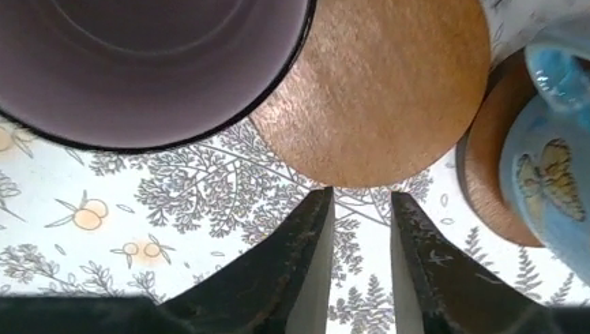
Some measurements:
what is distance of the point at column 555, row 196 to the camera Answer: It's about 219 millimetres away.
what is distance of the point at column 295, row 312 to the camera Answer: It's about 83 millimetres away.
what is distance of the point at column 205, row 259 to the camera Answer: It's about 277 millimetres away.
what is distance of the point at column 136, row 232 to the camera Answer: It's about 267 millimetres away.
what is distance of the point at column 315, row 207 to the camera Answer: It's about 129 millimetres away.
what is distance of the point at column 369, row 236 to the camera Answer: It's about 287 millimetres away.
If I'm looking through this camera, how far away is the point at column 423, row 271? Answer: The depth is 90 millimetres.
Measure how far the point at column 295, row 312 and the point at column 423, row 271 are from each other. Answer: Around 22 millimetres.
